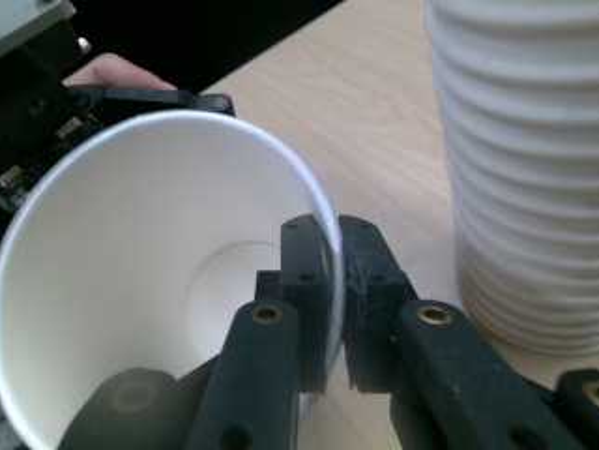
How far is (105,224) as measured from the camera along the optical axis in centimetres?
14.2

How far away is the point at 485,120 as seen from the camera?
118 mm

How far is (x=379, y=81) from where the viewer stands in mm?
376

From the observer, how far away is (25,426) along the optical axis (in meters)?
0.09

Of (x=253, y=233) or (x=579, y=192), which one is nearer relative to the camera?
(x=579, y=192)

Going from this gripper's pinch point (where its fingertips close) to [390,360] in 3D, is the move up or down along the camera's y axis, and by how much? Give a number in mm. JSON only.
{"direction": "down", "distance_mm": 19}

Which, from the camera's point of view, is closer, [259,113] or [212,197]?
[212,197]

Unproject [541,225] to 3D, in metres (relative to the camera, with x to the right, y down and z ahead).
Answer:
(0.079, 0.000, 0.134)

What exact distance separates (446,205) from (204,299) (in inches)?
6.66

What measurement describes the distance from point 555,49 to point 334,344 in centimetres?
8.0

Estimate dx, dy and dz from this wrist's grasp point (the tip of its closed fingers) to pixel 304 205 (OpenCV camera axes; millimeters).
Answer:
(-5, -12, 4)

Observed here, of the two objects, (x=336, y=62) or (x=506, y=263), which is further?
(x=336, y=62)

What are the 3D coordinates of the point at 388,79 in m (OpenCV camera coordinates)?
(0.081, -0.133, 0.373)

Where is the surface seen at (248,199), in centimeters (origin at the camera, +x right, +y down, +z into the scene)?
(-2.0, -1.0, 15.7)

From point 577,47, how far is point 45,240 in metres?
0.14

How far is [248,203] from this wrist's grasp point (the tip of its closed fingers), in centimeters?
5.6

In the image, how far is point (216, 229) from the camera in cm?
17.1

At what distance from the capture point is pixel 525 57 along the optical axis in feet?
0.31

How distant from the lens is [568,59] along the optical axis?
90 mm

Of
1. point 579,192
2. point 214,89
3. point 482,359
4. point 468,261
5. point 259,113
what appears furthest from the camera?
point 214,89

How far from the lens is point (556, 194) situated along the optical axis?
0.396 feet

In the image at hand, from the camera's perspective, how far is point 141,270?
163mm

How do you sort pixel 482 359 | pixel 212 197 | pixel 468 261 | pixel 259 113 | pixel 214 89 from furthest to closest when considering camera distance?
pixel 214 89 → pixel 259 113 → pixel 468 261 → pixel 212 197 → pixel 482 359

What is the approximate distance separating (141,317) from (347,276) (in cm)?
11.0

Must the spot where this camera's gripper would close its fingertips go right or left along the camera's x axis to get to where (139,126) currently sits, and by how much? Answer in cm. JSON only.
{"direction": "left", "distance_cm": 5.3}

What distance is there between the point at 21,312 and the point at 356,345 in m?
0.09
